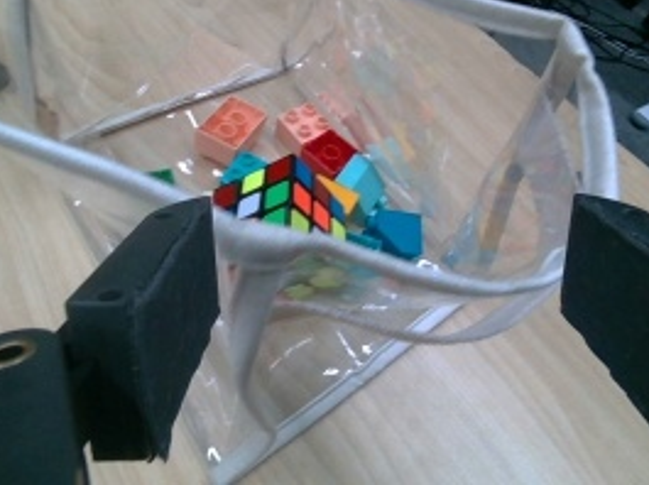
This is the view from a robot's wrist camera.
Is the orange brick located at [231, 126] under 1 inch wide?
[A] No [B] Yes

A

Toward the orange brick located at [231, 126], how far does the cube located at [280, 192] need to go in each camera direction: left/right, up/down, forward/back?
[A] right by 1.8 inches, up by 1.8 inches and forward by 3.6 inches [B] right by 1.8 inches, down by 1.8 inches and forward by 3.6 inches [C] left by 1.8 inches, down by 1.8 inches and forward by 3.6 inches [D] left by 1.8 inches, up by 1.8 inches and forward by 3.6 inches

D

